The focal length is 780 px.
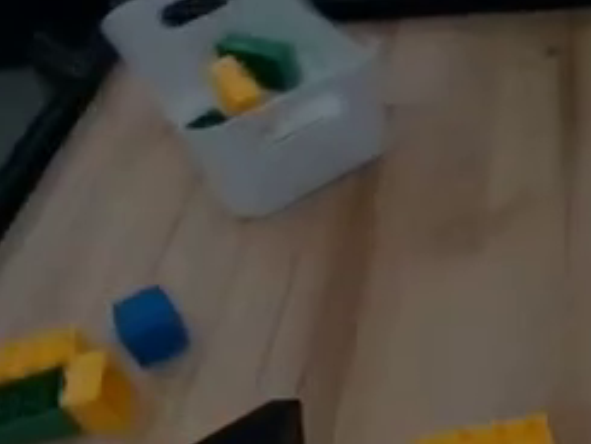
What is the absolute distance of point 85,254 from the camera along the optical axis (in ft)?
1.834

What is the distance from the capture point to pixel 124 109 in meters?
0.677

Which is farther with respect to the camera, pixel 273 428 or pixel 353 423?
pixel 353 423

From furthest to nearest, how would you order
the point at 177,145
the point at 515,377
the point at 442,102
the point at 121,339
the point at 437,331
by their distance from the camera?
the point at 177,145 > the point at 442,102 > the point at 121,339 > the point at 437,331 > the point at 515,377

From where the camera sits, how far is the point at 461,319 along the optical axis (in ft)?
1.400

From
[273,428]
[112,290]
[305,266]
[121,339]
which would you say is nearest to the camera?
[273,428]

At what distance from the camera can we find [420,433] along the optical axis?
0.382 metres

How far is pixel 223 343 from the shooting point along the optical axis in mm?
466

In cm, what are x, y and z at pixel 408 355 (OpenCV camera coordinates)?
(6.2, 7.3, 42.0)

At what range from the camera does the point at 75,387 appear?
432mm

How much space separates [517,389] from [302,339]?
0.129 m

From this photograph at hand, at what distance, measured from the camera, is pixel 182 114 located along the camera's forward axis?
646 millimetres

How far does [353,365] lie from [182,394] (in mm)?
97

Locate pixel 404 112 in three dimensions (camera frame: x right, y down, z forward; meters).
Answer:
(0.080, -0.080, 0.576)

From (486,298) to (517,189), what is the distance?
0.091 m

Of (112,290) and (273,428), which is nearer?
(273,428)

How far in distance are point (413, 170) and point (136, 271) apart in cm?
19.2

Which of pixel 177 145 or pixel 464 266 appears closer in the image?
pixel 464 266

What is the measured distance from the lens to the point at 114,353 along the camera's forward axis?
486 millimetres

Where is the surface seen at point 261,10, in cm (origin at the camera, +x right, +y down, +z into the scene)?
(-2.3, -16.3, 64.7)

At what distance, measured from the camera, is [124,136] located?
64.9cm

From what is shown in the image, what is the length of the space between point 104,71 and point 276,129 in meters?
0.281

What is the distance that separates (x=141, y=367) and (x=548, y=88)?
1.094 ft
